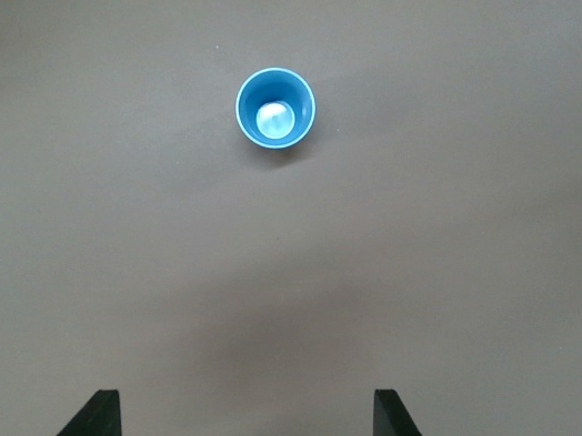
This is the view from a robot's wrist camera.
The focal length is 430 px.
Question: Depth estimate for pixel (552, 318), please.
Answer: 588 mm

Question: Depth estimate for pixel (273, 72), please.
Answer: 437 mm

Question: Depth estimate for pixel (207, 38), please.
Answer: 514 mm

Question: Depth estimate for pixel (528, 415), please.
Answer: 600 mm

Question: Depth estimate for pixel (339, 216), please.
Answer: 550 mm

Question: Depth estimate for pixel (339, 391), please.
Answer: 579 mm

